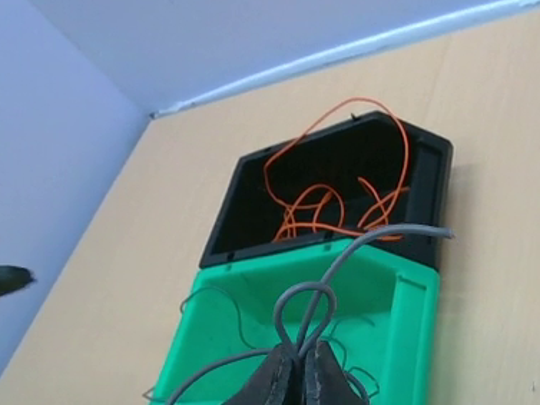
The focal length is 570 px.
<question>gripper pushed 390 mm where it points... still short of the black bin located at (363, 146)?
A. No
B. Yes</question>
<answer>A. No</answer>
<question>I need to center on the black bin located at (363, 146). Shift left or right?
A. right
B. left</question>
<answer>A. right</answer>
